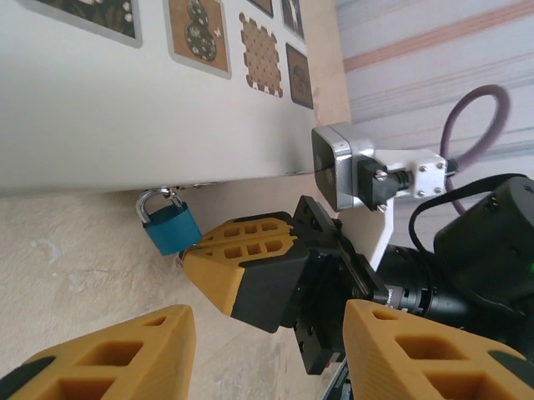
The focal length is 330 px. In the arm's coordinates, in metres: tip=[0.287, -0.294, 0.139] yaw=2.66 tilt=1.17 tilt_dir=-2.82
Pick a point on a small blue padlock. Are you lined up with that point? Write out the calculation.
Small blue padlock: at (171, 227)
Where the gripper would land if lowered vertically: (51, 302)
Offset right in the picture ≈ 0.030 m
Offset up in the picture ≈ 0.037 m
Picture right, in the arm's axes = (cos(yaw), sin(yaw)) = (cos(2.66), sin(2.66)) = (-0.886, 0.463)
Picture up, in the arm's axes = (-sin(yaw), cos(yaw)) = (-0.463, -0.886)
Move = offset right × picture right + offset up × picture up = 0.030 × (-0.886, 0.463) + 0.037 × (-0.463, -0.886) = (-0.044, -0.019) m
Target = tip + move = (0.287, -0.294) + (-0.044, -0.019) = (0.243, -0.313) m
Length of the move = √((-0.044)² + (-0.019)²) = 0.048 m
Lined up (within 0.02 m)? 0.048 ≥ 0.02, so no
